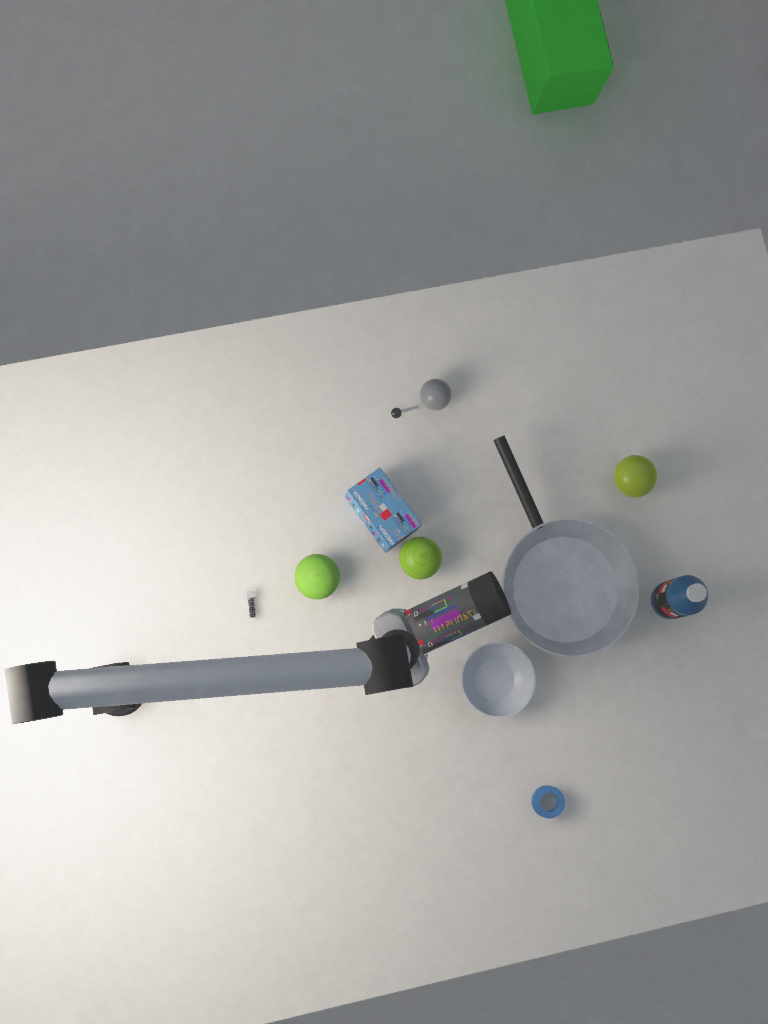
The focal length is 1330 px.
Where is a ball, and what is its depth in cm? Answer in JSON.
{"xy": [435, 394], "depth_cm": 231.0}
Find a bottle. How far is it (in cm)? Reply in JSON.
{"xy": [679, 597], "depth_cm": 222.1}
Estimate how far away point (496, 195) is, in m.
3.201
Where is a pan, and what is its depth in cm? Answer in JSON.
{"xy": [567, 579], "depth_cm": 233.4}
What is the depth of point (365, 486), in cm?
225.3
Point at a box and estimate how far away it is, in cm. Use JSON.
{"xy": [382, 510], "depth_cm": 225.0}
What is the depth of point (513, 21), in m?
3.235
